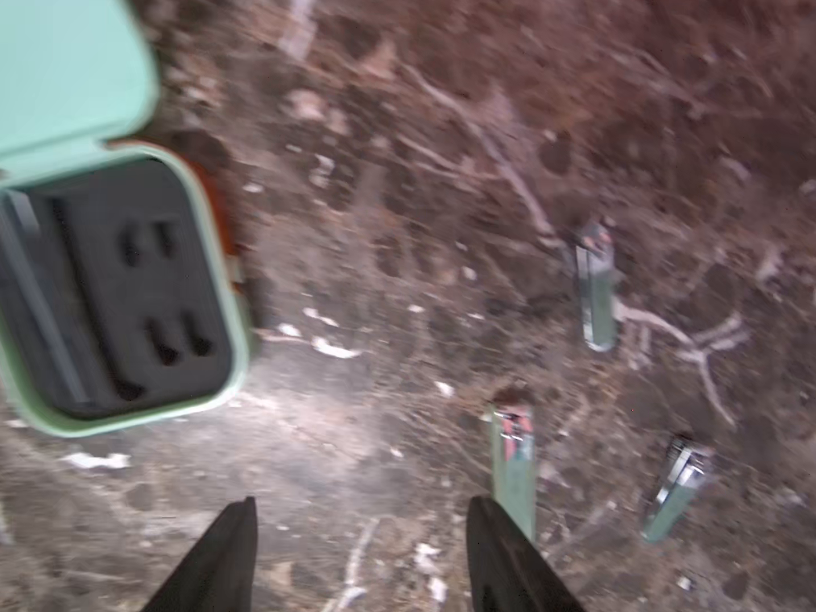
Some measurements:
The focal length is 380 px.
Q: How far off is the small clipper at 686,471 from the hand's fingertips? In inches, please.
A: 8.0
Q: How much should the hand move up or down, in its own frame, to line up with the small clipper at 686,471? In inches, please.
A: down by 2.9
